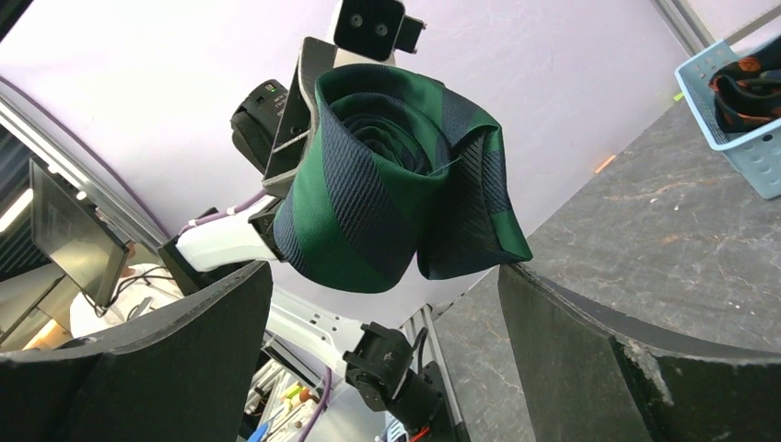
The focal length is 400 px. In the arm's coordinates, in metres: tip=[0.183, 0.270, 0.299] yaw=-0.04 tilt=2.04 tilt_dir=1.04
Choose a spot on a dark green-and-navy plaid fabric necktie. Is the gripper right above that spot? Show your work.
Dark green-and-navy plaid fabric necktie: pixel (397, 193)
Spot straight below the gripper: (384, 267)
Offset right in the image ≈ 0.024 m
Offset up in the image ≈ -0.015 m (measured in the arm's xy plane; from this camera angle, the point appears above the landing spot)
Image right, in the arm's axes = (cos(yaw), sin(yaw)) = (cos(-0.04), sin(-0.04)) = (0.999, -0.040)
Image up, in the arm's axes = (-sin(yaw), cos(yaw)) = (0.040, 0.999)
Move = offset right × image right + offset up × image up = 0.024 × (0.999, -0.040) + (-0.015) × (0.040, 0.999) = (0.023, -0.016) m
Goal = tip + move = (0.183, 0.270) + (0.023, -0.016) = (0.206, 0.254) m
Length of the move = √(0.023² + (-0.016)²) = 0.028 m
Lined up (within 0.02 m)? 0.028 ≥ 0.02, so no
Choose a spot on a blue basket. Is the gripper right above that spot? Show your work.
Blue basket: pixel (750, 149)
Spot straight below the gripper: (384, 267)
Offset right in the image ≈ 0.281 m
Offset up in the image ≈ 0.244 m
Image right, in the arm's axes = (cos(yaw), sin(yaw)) = (cos(-0.04), sin(-0.04)) = (0.999, -0.040)
Image up, in the arm's axes = (-sin(yaw), cos(yaw)) = (0.040, 0.999)
Move = offset right × image right + offset up × image up = 0.281 × (0.999, -0.040) + 0.244 × (0.040, 0.999) = (0.290, 0.233) m
Goal = tip + move = (0.183, 0.270) + (0.290, 0.233) = (0.473, 0.503) m
Length of the move = √(0.290² + 0.233²) = 0.372 m
Lined up (within 0.02 m)? 0.372 ≥ 0.02, so no
